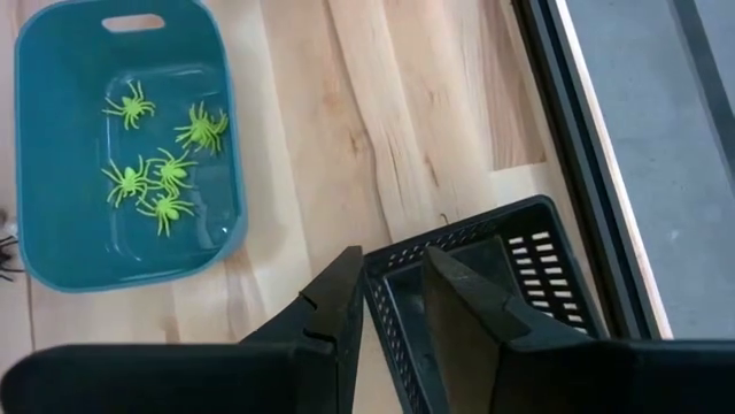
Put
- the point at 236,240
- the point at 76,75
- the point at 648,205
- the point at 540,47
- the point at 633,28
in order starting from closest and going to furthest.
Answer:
the point at 236,240 → the point at 76,75 → the point at 540,47 → the point at 648,205 → the point at 633,28

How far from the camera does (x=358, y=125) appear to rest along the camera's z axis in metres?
0.26

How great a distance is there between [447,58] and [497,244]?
0.14m

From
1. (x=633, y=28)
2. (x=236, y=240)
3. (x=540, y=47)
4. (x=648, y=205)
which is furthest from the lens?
(x=633, y=28)

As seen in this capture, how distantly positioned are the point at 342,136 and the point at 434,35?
0.10 metres

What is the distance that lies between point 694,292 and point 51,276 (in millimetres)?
1463

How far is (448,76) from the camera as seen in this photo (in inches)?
10.49

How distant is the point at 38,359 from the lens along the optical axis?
1.39 inches

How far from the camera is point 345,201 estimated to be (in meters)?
0.25

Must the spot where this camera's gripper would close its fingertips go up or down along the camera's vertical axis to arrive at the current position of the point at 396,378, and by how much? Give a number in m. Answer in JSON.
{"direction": "down", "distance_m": 0.068}

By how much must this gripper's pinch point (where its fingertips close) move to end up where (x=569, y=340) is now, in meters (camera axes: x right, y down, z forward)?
(0.021, 0.003, -0.051)

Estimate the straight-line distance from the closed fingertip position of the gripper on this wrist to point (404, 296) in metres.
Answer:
0.14

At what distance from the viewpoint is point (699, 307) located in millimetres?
1084

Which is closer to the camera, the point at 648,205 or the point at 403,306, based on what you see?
the point at 403,306

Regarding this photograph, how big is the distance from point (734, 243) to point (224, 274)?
4.908 ft

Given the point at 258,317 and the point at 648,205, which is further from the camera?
the point at 648,205

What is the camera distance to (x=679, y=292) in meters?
1.09

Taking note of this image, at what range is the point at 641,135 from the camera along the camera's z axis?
116.2 centimetres

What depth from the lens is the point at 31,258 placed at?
177 millimetres

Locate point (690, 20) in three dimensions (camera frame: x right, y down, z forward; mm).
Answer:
(1087, -612, 1238)

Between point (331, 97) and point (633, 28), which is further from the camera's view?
point (633, 28)

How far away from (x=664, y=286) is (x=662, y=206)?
0.24 m

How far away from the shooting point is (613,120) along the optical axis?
116.6cm

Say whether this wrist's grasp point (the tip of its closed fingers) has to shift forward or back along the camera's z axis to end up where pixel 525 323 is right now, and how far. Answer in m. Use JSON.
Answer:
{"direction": "back", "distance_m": 0.045}

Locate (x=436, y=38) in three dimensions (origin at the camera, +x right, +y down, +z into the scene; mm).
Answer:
(52, -120, 271)

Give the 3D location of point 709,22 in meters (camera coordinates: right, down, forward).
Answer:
(1.148, -0.605, 1.240)

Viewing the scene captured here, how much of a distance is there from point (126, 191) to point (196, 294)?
0.08m
